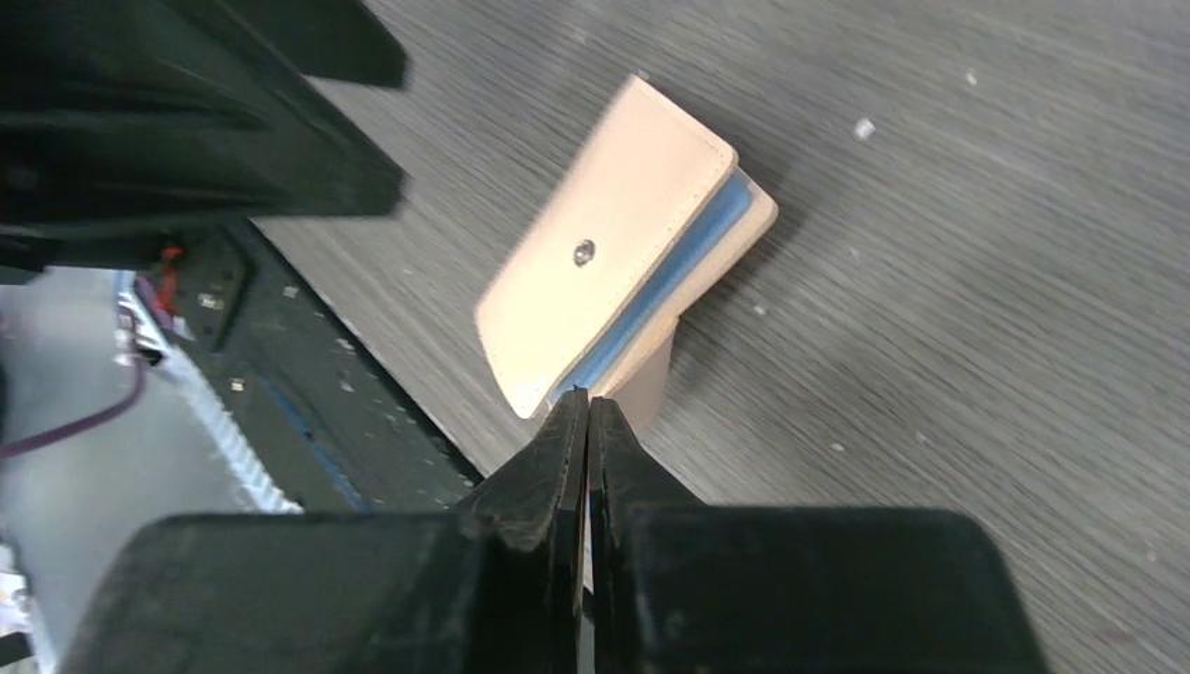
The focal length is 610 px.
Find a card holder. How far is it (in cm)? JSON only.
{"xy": [654, 216], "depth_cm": 17.5}
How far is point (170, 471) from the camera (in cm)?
40.8
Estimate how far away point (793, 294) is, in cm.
19.3
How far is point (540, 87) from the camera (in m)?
0.24
